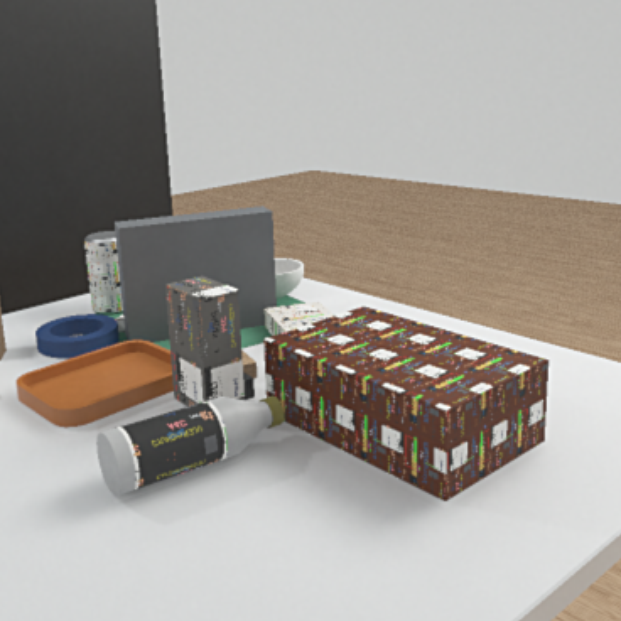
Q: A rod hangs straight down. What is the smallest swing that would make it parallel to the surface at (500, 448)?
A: 0°.
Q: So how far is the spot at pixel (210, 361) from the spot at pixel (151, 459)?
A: 6.3 inches.
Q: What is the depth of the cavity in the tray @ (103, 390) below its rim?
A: 0.6 inches.
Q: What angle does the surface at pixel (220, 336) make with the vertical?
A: 0°.
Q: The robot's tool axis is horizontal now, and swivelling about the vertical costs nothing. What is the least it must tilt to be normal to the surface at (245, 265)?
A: 0°.
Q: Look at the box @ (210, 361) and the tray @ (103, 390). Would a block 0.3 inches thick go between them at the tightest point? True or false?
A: True.
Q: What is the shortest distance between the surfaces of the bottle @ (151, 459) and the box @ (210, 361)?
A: 1.8 inches.
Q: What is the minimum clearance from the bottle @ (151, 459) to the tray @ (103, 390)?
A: 4.6 inches.
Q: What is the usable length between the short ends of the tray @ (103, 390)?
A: 6.8 inches.
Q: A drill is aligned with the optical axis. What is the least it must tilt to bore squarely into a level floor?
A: 71°.
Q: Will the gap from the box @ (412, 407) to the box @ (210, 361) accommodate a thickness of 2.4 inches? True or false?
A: False.
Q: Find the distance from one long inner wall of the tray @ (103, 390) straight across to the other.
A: 5.0 inches.
